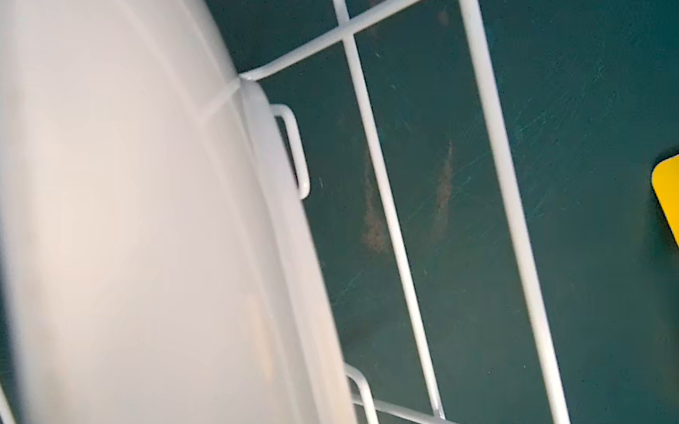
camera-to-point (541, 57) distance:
31.6 cm.
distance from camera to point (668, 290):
38.0 cm.
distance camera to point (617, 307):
35.3 cm.
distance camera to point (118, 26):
6.7 cm.
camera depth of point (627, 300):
35.8 cm.
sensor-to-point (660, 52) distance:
37.2 cm.
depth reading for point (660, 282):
37.5 cm.
